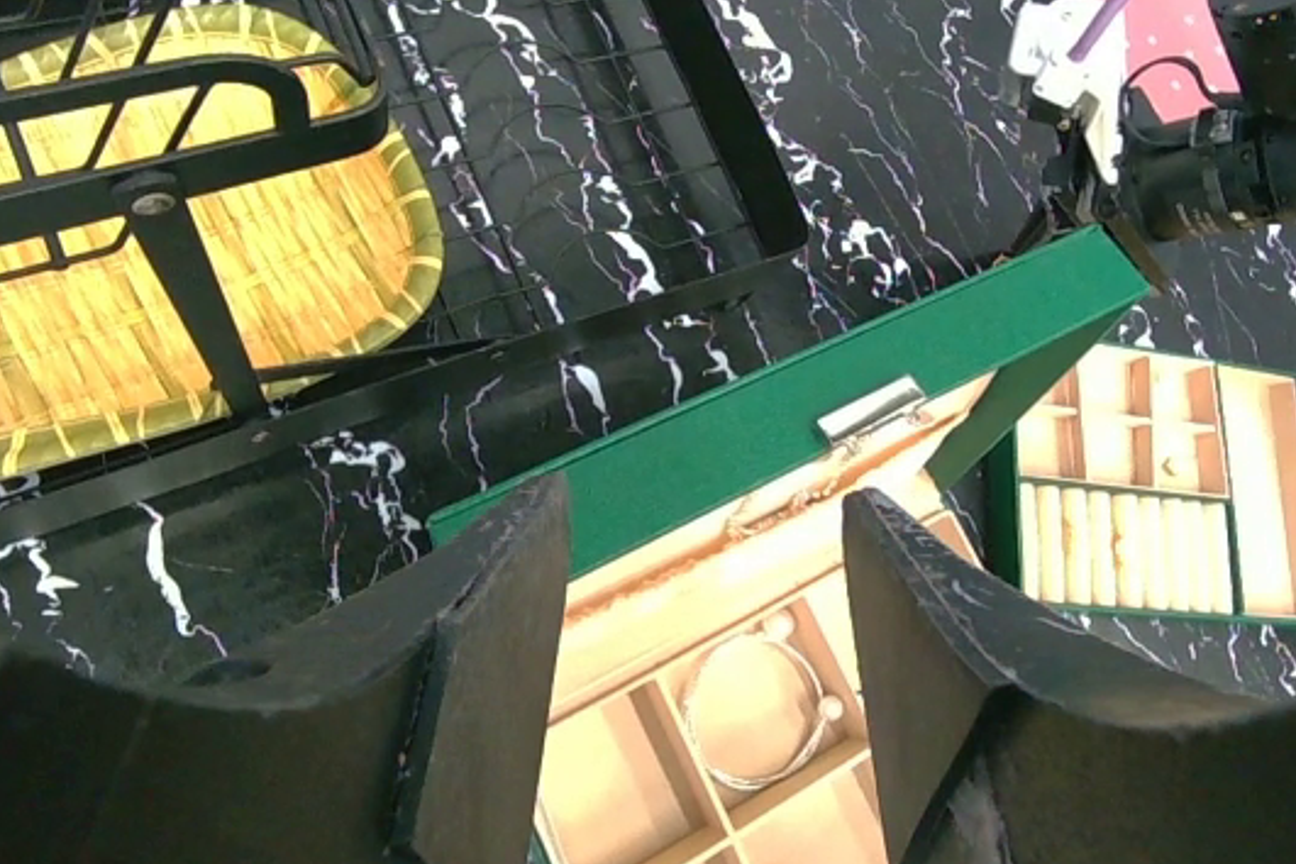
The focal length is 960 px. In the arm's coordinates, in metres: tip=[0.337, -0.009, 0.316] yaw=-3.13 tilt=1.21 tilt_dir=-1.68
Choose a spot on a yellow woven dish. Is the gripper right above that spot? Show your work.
Yellow woven dish: pixel (67, 364)
Spot straight below the gripper: (606, 575)
Gap right in the picture ≈ -0.177 m
Gap up in the picture ≈ 0.089 m
Picture right, in the arm's axes = (cos(yaw), sin(yaw)) = (cos(-3.13), sin(-3.13)) = (-1.000, -0.012)
Picture up, in the arm's axes = (-sin(yaw), cos(yaw)) = (0.012, -1.000)
Move = gap right * picture right + gap up * picture up = -0.177 * (-1.000, -0.012) + 0.089 * (0.012, -1.000) = (0.178, -0.087) m
Goal = tip + move = (0.337, -0.009) + (0.178, -0.087) = (0.515, -0.096) m
Length of the move = sqrt(0.178^2 + (-0.087)^2) = 0.198 m
Lined up (within 0.02 m)? 0.198 >= 0.02, so no
